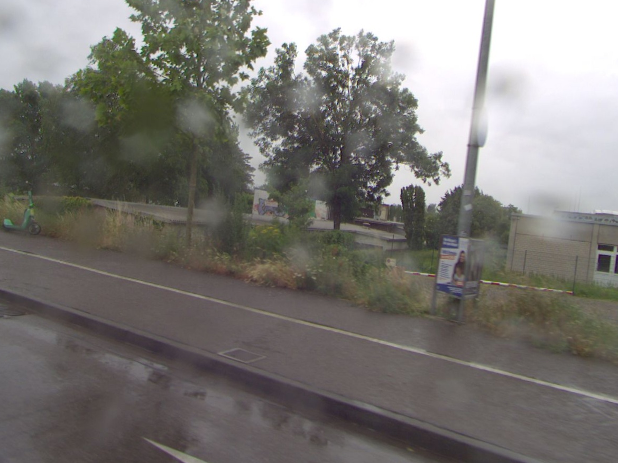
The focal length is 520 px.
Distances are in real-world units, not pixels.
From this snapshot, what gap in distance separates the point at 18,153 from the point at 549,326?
54.9 m

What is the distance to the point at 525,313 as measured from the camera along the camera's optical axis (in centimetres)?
784

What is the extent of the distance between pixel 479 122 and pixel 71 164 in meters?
43.5

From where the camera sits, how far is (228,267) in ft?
32.0

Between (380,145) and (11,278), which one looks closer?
(11,278)

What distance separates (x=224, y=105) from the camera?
40.6ft

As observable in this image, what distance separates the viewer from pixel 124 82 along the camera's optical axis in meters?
10.3

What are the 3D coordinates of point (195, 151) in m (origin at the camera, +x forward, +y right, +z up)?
(11.81, -2.62, 1.79)

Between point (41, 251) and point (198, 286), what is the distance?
394 centimetres

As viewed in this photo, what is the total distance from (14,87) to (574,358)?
189ft

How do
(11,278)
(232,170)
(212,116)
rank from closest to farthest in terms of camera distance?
(11,278), (212,116), (232,170)

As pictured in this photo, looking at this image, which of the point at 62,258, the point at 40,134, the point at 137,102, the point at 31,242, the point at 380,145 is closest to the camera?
the point at 62,258

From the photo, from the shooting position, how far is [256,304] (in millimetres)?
7553

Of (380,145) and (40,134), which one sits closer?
(380,145)

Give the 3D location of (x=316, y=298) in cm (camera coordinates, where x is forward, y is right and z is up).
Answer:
(864, 12, -106)

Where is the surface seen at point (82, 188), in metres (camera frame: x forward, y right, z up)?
(46.17, -20.63, 3.79)

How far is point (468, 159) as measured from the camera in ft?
26.6

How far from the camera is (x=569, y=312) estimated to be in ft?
26.2

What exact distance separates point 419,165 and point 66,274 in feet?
98.8

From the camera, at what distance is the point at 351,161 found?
3443 centimetres

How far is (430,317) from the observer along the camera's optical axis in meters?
8.10

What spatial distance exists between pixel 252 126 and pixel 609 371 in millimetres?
30788

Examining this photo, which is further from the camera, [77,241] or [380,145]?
[380,145]
